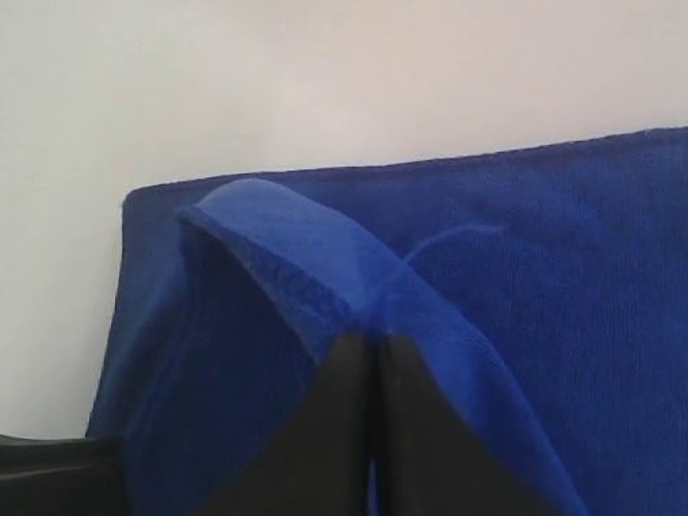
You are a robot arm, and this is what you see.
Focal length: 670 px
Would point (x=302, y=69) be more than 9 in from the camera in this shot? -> Yes
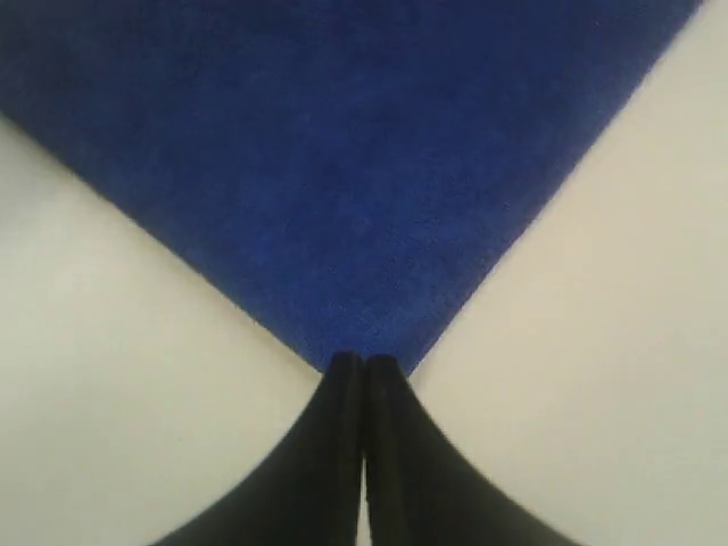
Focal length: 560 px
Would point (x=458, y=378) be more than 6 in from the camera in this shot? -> Yes
